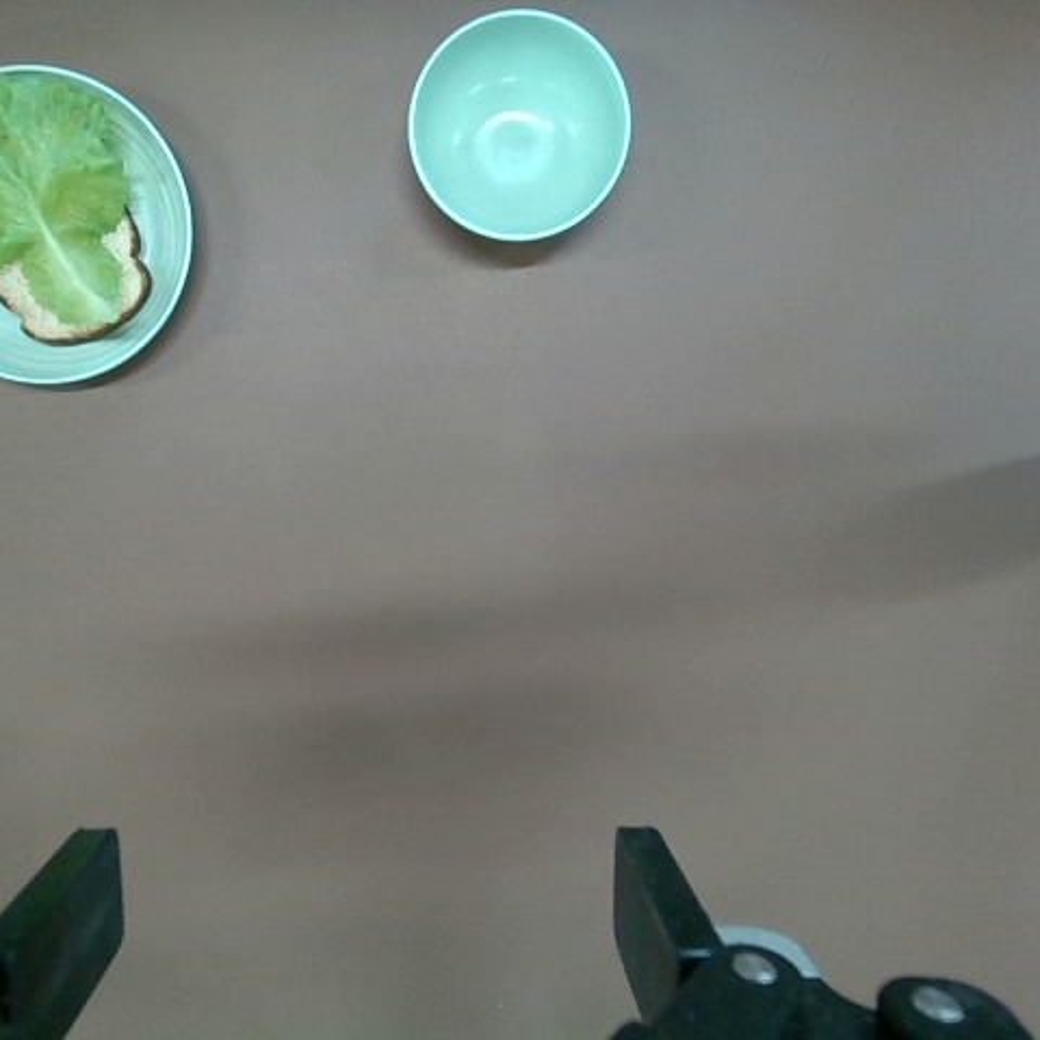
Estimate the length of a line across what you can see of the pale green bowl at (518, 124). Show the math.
Real span ≈ 13.6 cm
Opposite edges: (408, 124), (629, 124)
Span in the image = 629 - 408 = 221 px
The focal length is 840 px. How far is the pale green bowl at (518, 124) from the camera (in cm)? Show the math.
Depth = focal length × real span / span in the image = 840 × 13.6 / 221 = 51.7 cm
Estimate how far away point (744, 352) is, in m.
0.58
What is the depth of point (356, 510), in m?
0.59
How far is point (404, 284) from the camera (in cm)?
57.1
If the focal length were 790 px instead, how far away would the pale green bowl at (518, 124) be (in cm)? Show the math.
Depth = focal length × real span / span in the image = 790 × 13.6 / 221 = 48.6 cm
